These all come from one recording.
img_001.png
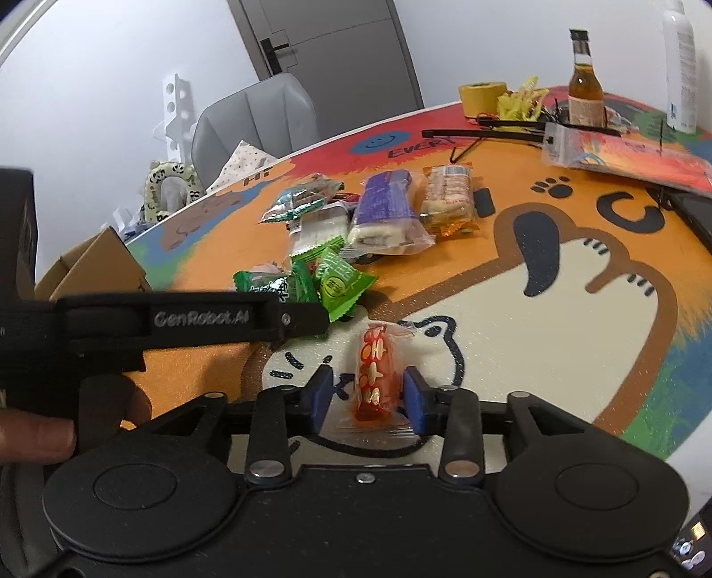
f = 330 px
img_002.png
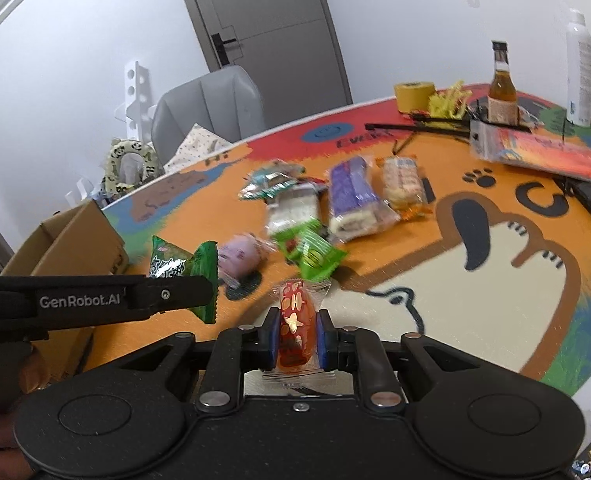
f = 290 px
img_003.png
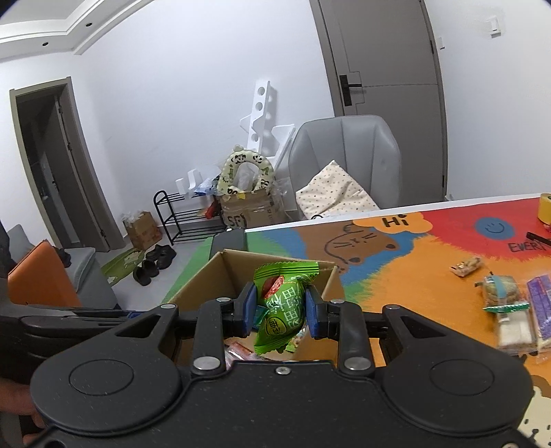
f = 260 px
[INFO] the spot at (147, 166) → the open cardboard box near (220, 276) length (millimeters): 2299
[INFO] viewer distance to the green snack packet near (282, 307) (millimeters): 127
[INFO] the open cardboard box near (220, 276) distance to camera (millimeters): 331
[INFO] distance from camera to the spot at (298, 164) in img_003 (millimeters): 1071
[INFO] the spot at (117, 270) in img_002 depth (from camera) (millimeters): 319
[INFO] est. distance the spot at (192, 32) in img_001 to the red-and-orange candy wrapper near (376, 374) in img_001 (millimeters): 2149
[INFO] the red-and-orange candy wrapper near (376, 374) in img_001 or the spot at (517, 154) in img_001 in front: red-and-orange candy wrapper near (376, 374) in img_001
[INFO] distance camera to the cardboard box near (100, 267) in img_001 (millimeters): 264
